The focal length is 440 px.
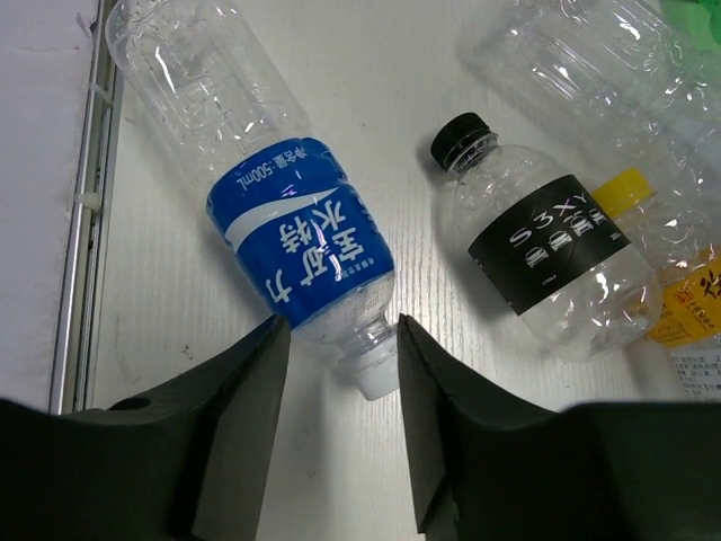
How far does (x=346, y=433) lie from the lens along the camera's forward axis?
22.2 cm

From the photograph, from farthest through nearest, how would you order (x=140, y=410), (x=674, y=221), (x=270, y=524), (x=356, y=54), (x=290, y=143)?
(x=356, y=54) → (x=674, y=221) → (x=270, y=524) → (x=290, y=143) → (x=140, y=410)

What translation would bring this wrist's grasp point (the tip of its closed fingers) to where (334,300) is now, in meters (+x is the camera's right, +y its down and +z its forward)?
(-0.004, -0.007, 0.028)

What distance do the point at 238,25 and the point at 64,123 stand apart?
110 mm

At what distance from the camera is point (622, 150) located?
268 millimetres

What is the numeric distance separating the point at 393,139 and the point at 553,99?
0.347 ft

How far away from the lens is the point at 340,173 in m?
0.193

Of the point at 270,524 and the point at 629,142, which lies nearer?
the point at 270,524

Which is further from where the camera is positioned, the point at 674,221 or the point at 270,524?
the point at 674,221

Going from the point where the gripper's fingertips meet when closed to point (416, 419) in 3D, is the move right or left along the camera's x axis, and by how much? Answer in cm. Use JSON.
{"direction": "right", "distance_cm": 2.0}

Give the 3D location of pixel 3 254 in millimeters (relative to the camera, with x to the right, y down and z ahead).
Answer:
(-176, -11, 215)

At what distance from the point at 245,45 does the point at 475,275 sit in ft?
0.610

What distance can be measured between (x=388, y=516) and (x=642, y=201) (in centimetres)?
20.8

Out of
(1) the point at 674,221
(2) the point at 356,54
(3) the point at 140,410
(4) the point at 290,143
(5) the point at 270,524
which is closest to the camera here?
(3) the point at 140,410

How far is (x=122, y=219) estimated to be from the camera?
8.95 inches

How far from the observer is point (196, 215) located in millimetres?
232

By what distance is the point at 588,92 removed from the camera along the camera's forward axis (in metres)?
0.272

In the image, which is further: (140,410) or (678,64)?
(678,64)

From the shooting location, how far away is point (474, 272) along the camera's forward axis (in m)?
0.245

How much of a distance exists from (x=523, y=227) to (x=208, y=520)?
0.560 feet

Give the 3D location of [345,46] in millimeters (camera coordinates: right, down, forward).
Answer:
(-9, -137, 260)

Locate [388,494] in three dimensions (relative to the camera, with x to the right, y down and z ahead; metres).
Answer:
(0.014, 0.108, 0.219)

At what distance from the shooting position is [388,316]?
0.771ft

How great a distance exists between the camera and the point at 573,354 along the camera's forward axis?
0.670 feet

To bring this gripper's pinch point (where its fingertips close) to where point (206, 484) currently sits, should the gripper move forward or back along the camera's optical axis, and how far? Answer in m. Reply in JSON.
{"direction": "back", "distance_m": 0.073}

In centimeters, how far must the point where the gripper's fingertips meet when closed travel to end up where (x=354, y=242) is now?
4.4

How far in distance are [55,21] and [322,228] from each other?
0.663ft
